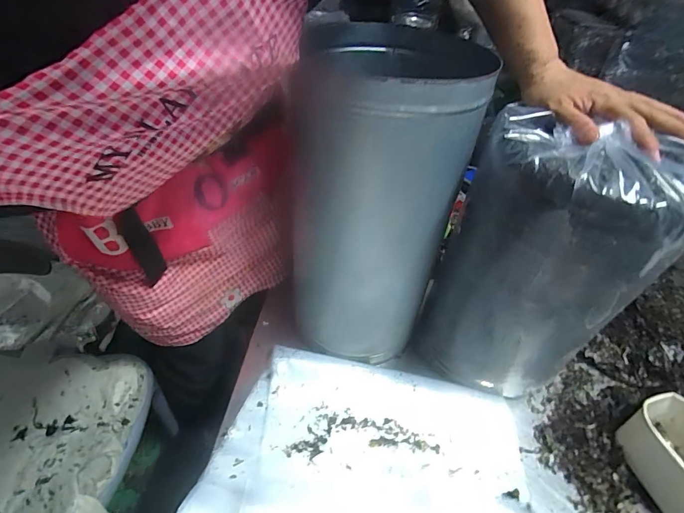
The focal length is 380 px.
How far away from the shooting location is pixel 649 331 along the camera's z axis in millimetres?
676

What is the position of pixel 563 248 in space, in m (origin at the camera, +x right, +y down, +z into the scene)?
(0.214, -0.007, 0.371)

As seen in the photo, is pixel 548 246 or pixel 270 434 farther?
pixel 270 434

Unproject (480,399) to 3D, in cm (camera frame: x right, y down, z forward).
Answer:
(21.1, 21.8, 58.2)

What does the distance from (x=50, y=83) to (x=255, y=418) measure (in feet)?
1.54

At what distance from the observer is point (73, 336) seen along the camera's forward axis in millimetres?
1152

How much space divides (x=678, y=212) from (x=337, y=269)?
35.5cm

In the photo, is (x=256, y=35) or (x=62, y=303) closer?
(x=256, y=35)

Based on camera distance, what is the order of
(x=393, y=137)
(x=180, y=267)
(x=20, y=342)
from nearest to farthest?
(x=393, y=137) → (x=180, y=267) → (x=20, y=342)

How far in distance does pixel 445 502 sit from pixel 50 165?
53.5 cm

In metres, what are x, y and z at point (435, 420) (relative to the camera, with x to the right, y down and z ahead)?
(0.136, 0.237, 0.554)

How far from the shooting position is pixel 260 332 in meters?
0.65

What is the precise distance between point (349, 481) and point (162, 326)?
14.47 inches

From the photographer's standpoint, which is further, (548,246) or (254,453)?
(254,453)

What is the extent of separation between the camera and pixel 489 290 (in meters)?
0.46

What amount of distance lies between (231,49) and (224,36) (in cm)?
1.0

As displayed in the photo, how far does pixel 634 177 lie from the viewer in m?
0.33

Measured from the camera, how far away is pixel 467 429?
0.55 m

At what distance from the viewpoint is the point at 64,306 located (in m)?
1.22

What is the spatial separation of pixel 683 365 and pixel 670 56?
230.6 centimetres

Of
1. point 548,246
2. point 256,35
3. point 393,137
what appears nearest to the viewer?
point 256,35

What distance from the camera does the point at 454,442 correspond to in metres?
0.54

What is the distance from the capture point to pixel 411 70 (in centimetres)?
50.8
